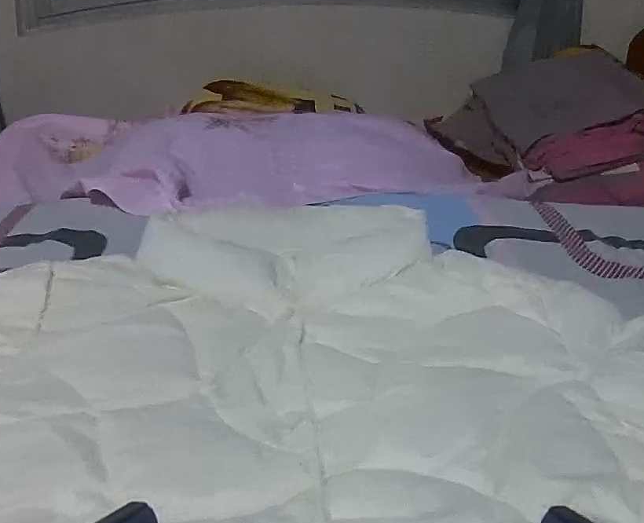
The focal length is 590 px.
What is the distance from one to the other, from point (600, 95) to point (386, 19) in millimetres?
742

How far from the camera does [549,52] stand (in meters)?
1.80

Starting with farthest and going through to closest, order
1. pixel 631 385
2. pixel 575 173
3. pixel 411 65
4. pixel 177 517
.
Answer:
pixel 411 65, pixel 575 173, pixel 631 385, pixel 177 517

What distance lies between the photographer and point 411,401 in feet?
1.06

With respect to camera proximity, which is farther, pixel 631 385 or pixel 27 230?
pixel 27 230

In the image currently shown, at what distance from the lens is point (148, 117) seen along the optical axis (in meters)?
1.86

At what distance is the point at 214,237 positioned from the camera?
0.45m

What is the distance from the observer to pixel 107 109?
183.9 centimetres

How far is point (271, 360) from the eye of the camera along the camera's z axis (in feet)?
1.17

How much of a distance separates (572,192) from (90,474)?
4.059ft

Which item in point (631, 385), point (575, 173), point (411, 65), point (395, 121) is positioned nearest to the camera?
point (631, 385)

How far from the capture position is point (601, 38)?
1.81 meters

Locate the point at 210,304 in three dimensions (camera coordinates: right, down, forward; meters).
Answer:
(-0.077, 0.028, 0.401)

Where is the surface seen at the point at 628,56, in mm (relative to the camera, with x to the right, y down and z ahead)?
(1049, -768, 1788)

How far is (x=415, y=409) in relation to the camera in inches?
12.50

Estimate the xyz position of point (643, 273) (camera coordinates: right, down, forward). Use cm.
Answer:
(30.1, 0.1, 49.6)

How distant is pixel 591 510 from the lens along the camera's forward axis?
24.3 cm

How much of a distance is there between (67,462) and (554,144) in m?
1.33

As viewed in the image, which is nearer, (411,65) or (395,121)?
(395,121)

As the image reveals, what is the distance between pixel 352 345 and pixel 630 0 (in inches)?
78.62

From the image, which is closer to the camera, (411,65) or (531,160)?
(531,160)

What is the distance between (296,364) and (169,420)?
8.6cm

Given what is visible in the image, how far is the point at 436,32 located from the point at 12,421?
1844 mm
